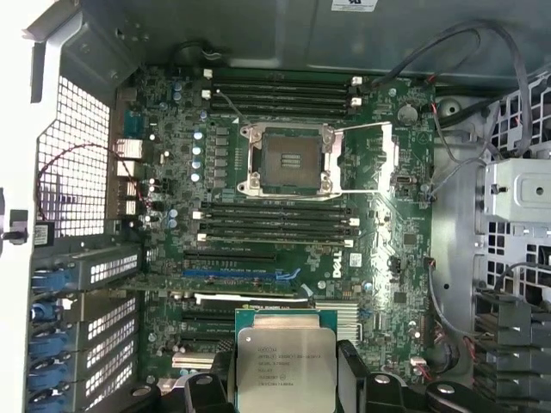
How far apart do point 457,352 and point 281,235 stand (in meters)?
0.207

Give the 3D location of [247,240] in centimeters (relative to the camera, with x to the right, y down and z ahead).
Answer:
(-2.8, 2.9, 33.2)

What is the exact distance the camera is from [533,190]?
10.13 inches

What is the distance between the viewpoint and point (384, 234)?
0.338 metres

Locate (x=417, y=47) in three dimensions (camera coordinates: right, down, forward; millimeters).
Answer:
(118, -137, 283)

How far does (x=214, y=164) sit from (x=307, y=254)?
0.127 m

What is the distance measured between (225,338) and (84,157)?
0.208 m

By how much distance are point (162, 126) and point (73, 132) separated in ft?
0.330

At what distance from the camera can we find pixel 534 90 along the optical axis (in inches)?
11.50

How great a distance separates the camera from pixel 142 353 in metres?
0.332

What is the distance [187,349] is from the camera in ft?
1.076

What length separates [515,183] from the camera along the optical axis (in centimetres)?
25.7

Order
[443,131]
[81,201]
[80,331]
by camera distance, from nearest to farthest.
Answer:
[80,331] < [81,201] < [443,131]

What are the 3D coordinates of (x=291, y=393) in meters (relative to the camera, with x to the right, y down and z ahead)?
(0.006, 0.077, 0.142)

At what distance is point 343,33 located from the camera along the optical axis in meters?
0.271

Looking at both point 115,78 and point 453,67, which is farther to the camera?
point 453,67

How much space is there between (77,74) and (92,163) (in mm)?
68

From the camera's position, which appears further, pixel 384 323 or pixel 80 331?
pixel 384 323

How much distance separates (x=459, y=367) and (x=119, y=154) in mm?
388

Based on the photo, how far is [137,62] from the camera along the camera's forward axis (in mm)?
286

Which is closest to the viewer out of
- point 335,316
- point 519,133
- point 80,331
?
point 335,316

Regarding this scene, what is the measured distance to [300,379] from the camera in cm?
14.2
